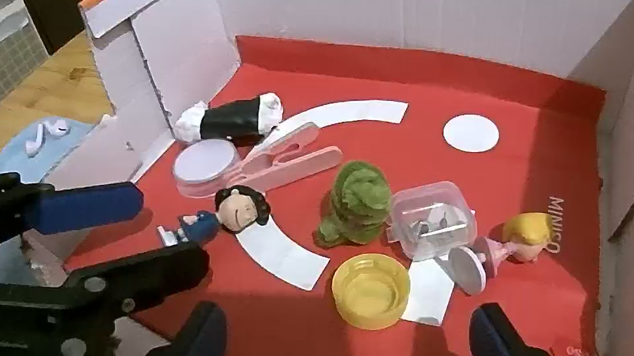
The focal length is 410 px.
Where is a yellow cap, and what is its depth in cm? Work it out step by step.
Position in the image: (370, 291)
Opposite edges: (331, 292), (409, 292)
Apparent size = 409 - 331 = 78 px
Real size ≈ 3.0 cm
Depth = focal length * real size / apparent size = 410 * 3.0 / 78 = 15.8 cm
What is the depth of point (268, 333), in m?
0.156
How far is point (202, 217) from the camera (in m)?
0.179
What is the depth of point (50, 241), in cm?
17.6
